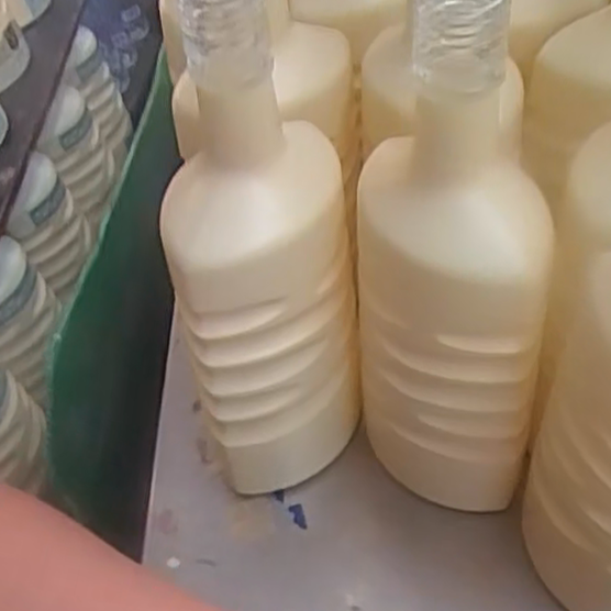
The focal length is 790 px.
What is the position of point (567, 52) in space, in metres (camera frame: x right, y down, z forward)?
(0.128, -0.123, 0.381)

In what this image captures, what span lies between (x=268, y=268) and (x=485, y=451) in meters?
0.135

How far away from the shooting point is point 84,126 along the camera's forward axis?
80.6 centimetres

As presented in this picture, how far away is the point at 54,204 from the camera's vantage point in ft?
2.426

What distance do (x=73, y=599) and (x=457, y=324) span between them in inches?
6.76

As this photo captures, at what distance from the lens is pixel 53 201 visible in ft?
2.423

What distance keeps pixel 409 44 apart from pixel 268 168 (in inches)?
4.70

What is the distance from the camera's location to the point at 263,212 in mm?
305

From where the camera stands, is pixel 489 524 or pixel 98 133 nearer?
pixel 489 524

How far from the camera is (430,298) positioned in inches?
11.96

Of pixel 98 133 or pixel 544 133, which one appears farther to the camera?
pixel 98 133

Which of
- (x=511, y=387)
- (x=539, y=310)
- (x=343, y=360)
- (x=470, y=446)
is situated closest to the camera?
(x=539, y=310)

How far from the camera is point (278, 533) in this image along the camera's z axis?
1.361ft

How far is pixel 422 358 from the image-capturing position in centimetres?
33.4

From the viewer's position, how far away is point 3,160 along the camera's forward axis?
60.5 cm

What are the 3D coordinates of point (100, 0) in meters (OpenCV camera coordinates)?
(-0.286, -0.425, 1.108)

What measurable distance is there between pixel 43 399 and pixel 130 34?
65.5 centimetres

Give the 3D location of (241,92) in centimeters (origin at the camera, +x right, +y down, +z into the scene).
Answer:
(-2.3, -7.7, 28.6)

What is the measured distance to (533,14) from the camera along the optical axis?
0.407 meters

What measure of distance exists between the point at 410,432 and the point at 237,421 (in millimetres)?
82

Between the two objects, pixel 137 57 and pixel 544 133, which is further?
pixel 137 57

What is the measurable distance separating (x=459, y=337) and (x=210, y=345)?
104 millimetres

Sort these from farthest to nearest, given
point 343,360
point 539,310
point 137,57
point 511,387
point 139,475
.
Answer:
point 137,57 → point 139,475 → point 343,360 → point 511,387 → point 539,310
